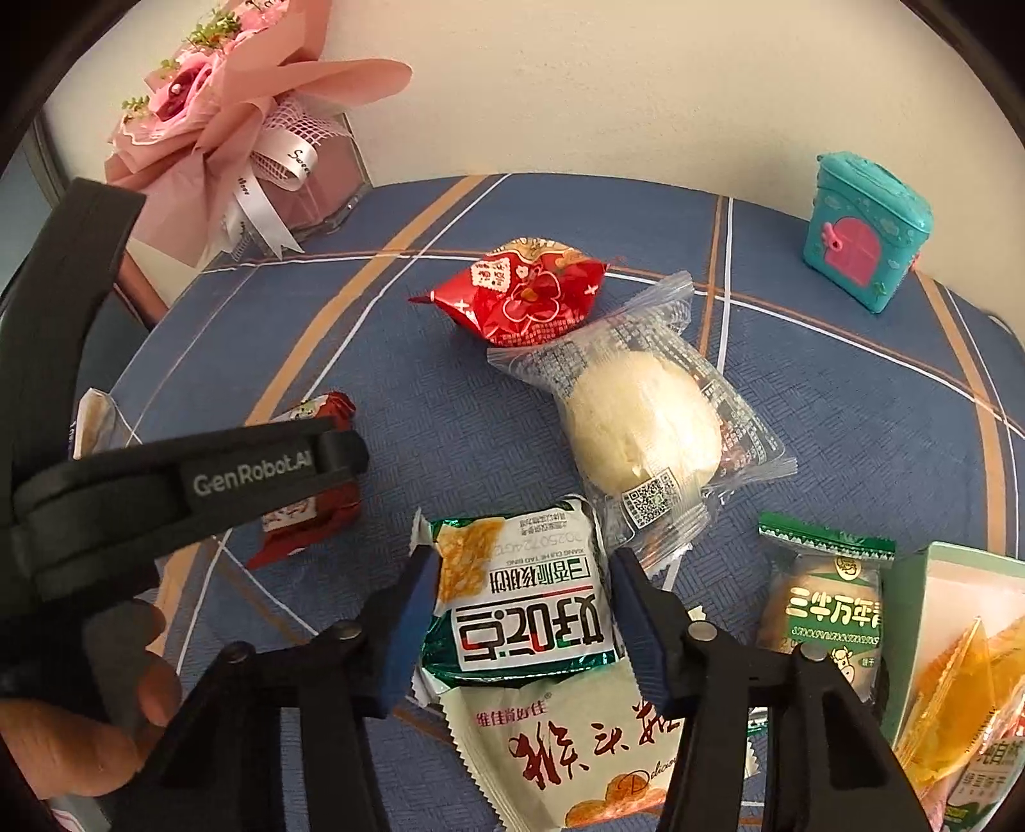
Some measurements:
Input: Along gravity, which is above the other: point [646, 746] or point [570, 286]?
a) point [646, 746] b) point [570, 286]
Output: b) point [570, 286]
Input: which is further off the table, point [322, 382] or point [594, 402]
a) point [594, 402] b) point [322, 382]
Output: a) point [594, 402]
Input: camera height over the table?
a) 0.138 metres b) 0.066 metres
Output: a) 0.138 metres
